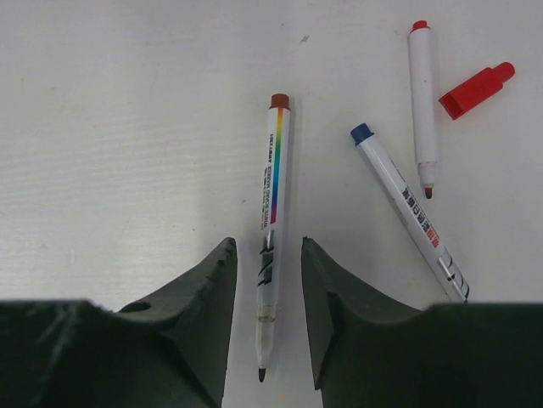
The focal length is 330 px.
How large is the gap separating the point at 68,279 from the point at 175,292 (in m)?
0.111

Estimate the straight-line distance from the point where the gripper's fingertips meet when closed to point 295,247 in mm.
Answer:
17

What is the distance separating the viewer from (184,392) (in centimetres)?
6.6

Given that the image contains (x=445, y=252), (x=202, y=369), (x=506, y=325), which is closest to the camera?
(x=506, y=325)

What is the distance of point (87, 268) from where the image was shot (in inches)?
6.41

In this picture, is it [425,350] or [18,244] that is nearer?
[425,350]

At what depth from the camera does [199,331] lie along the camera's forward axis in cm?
6.5

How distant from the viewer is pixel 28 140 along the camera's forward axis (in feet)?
0.554

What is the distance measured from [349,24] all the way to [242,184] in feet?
0.330

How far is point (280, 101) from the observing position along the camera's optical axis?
0.160 metres

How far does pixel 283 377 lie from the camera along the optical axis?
15.6 centimetres

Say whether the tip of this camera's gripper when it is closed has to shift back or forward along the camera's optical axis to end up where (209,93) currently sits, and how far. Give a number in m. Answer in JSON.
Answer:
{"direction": "forward", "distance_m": 0.019}

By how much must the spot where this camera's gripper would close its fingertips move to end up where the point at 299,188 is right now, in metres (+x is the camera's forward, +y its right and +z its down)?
(0.014, 0.015, -0.027)

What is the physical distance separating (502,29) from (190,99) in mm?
165

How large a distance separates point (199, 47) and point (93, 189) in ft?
0.298

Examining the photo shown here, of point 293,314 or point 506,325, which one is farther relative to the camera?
point 293,314

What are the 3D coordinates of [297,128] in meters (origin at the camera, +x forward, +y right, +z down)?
(0.166, 0.012, -0.039)

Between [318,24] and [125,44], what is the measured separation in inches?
4.00

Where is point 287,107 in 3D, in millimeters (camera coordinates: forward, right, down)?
(161, 7, -48)

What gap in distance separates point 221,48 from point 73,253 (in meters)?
0.129

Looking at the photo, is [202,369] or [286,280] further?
[286,280]

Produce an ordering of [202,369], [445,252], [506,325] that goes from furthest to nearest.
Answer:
[445,252], [202,369], [506,325]

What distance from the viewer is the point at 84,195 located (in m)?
0.166

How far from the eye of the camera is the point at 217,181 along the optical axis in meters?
0.165

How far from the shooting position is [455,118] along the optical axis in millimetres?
163

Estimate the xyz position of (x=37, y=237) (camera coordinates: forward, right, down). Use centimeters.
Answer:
(16.5, -11.8, 1.6)

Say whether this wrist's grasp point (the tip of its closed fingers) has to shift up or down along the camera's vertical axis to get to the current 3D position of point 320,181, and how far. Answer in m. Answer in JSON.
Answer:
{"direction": "up", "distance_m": 0.030}
